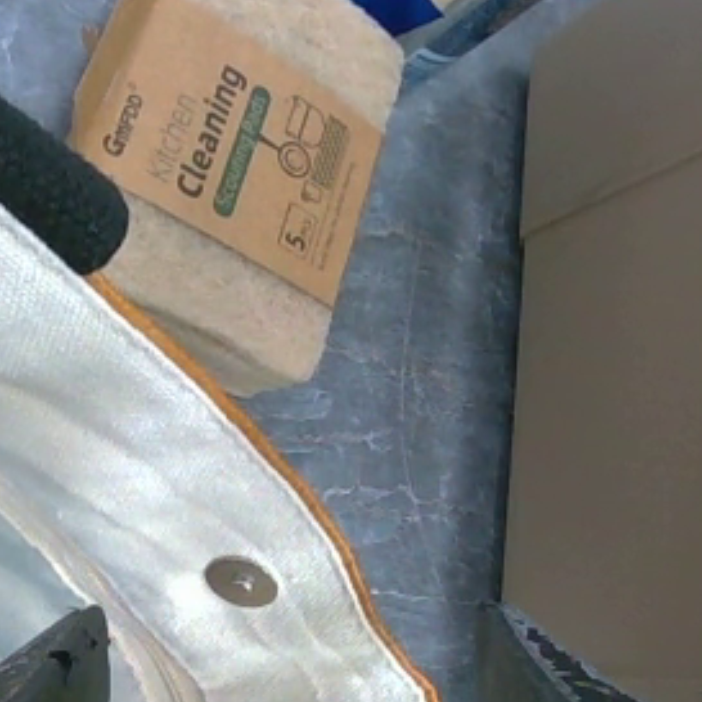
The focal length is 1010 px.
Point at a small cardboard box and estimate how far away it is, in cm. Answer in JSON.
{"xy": [194, 117], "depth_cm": 33.0}
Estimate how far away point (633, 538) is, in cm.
36.6
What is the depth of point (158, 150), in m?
0.32
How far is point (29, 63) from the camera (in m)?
0.36
